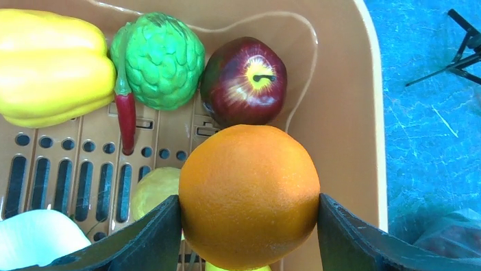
Would taping a card over the right half of the image leave the green fruit at (165, 49) mostly uncovered?
Answer:
yes
Is the green fruit at (165, 49) neither right of the centre nor in the exact middle of the photo?
Answer:
yes
To bring the yellow pepper at (44, 71) into the middle of the view after focusing on the red apple, should I tell the operator to pan right or left?
Answer:
left
So that the arms' paths don't cross, which object should the right-hand arm in the image handle, the red apple or the yellow pepper at (44, 71)?
Answer:
the red apple
